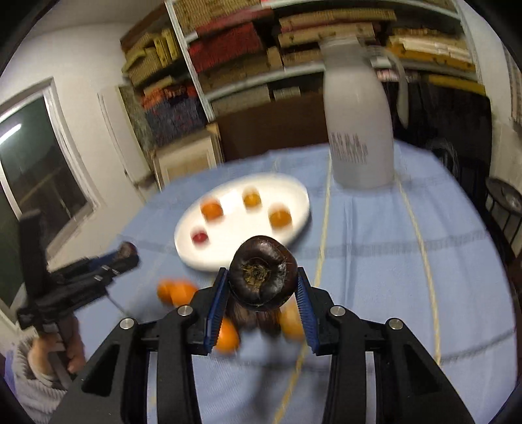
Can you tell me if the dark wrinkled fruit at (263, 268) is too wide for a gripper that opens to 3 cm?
yes
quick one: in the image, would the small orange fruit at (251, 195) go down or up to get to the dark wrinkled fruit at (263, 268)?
down
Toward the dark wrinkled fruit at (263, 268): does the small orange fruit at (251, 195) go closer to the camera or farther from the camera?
closer
